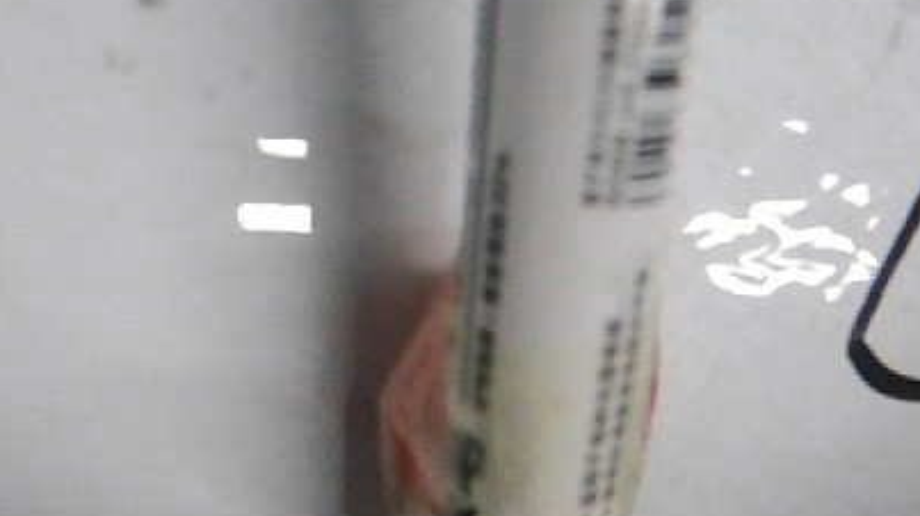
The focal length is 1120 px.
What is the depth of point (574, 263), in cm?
8.3
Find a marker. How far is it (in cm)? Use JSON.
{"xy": [587, 1], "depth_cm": 7.6}
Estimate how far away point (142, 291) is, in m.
0.102
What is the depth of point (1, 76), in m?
0.093
